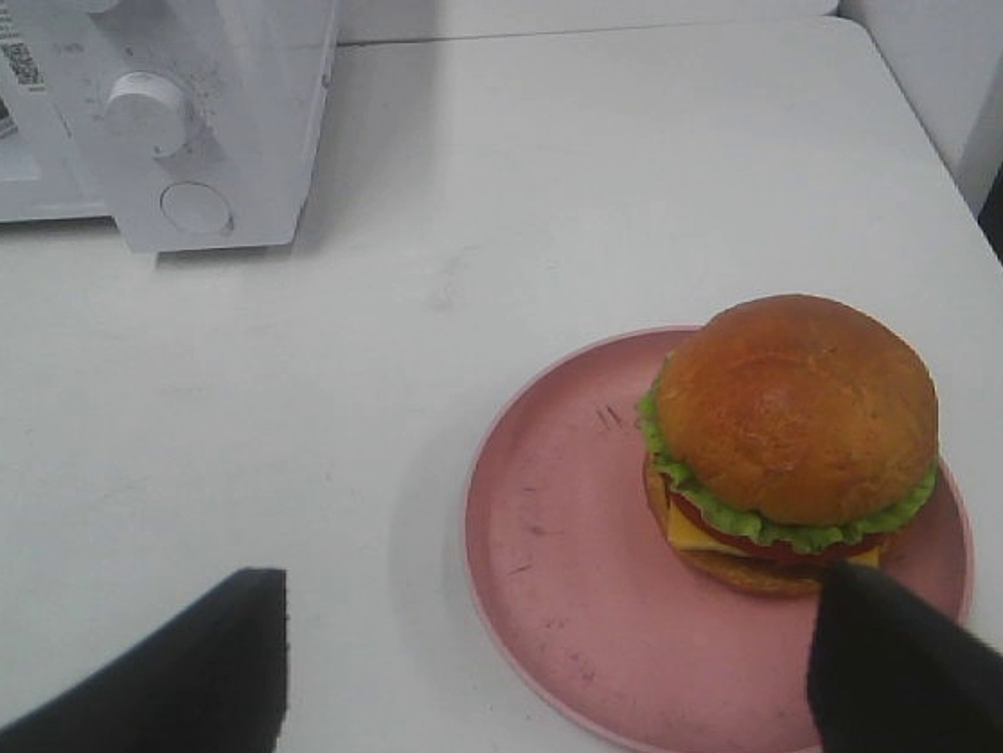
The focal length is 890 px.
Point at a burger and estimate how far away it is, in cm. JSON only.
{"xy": [795, 434], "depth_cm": 31.9}
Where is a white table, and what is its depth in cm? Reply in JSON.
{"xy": [514, 200], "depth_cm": 56.1}
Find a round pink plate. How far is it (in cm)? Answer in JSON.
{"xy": [568, 574], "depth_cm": 38.3}
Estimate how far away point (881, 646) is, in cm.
10.0
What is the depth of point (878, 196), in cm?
55.1
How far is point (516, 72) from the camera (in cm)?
65.6
